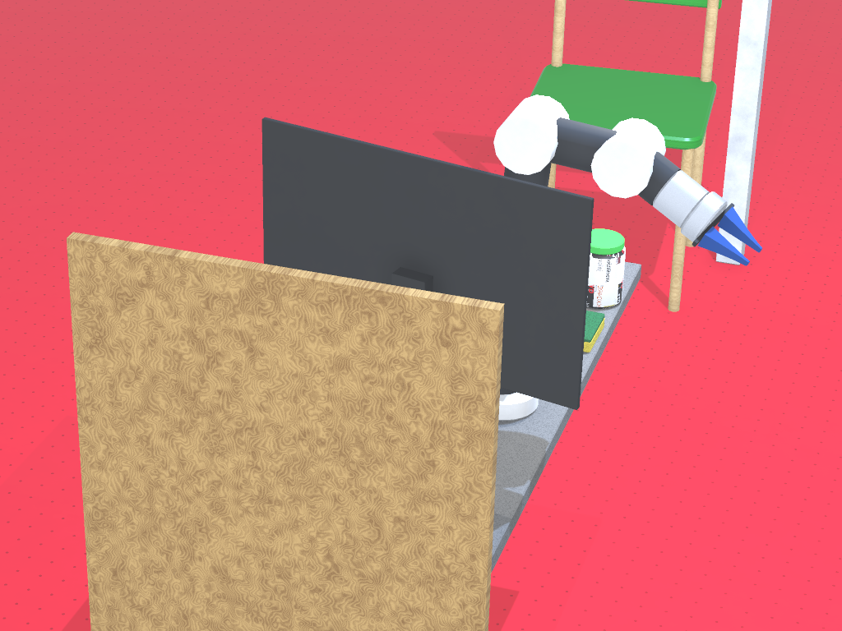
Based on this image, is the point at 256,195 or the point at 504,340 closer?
the point at 504,340

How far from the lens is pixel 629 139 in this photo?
2.94 meters

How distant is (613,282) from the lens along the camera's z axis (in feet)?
11.37

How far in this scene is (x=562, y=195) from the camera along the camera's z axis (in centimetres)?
279.6

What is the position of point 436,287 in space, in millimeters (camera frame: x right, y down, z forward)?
(22, -40, 2968)

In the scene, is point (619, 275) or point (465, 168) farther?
point (619, 275)

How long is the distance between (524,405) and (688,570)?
102.1 cm

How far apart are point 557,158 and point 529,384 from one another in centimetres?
33.0

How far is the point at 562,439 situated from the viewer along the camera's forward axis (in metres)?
4.45

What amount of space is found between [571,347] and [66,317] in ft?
7.47

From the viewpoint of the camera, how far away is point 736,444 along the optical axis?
14.613 ft

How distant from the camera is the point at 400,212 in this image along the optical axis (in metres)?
2.94

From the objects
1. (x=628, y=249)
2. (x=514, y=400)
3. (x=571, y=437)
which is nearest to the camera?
(x=514, y=400)

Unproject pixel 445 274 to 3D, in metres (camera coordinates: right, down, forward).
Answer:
(0.035, -0.059, 2.950)

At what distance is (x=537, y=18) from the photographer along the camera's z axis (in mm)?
6888

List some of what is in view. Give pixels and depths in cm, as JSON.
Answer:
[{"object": "jar", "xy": [606, 269], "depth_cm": 344.9}]

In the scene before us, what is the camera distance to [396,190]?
2.93 meters

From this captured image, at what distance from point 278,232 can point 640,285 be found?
2.19m
